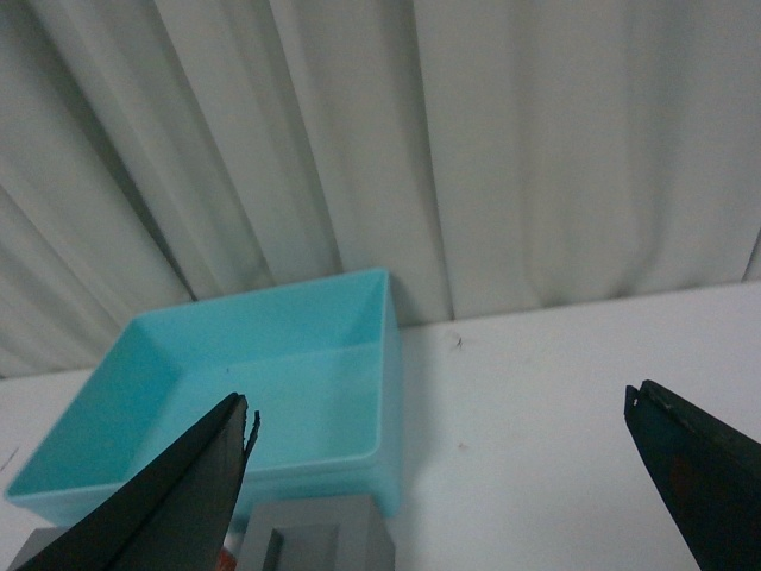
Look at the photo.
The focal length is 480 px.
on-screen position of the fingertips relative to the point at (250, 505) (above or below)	above
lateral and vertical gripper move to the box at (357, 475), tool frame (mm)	left 26 / down 222
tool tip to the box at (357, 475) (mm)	273
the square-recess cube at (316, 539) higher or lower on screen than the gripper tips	lower
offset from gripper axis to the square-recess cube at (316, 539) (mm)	left 54 / down 245
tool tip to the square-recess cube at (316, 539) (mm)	278
